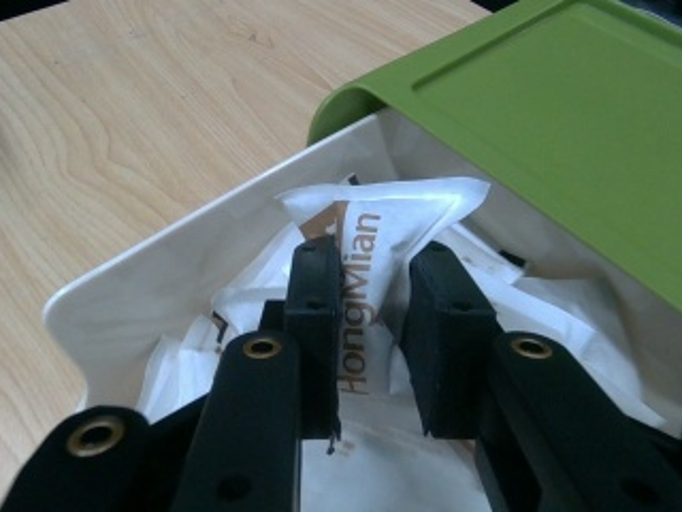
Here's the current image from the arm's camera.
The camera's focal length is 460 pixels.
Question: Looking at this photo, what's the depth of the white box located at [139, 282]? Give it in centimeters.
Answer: 12.5 centimeters or so.

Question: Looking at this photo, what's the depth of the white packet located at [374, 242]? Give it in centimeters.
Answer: 9.9 centimeters or so.

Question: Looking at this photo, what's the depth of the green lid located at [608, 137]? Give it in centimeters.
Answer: 14.2 centimeters or so.

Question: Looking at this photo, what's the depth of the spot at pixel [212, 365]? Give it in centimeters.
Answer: 14.7 centimeters or so.

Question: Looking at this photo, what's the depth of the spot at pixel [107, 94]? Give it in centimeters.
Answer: 31.8 centimeters or so.

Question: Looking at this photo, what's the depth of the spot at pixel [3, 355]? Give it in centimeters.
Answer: 20.9 centimeters or so.

